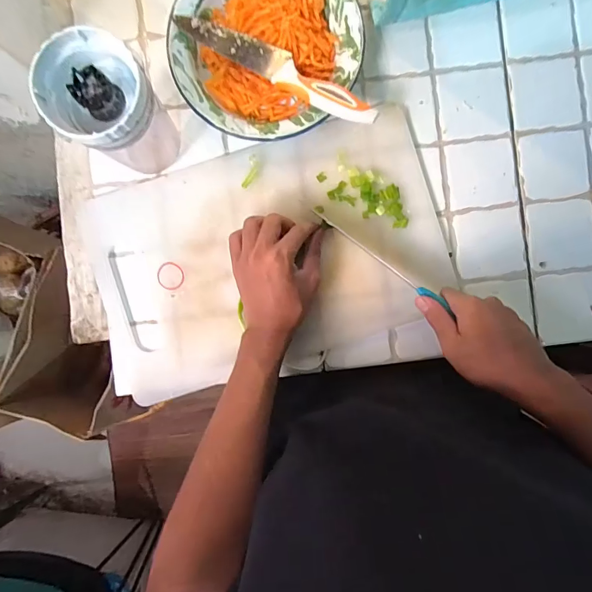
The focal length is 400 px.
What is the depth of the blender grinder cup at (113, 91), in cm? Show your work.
Endpoints: (56, 33), (157, 173)
Actual size ≈ 17.3 cm
Size in the image = √((157 − 56)² + (173 − 33)²) = 173 px
Distance = focal length × actual size / size in the image = 400 × 17.3 / 173 = 40.0 cm
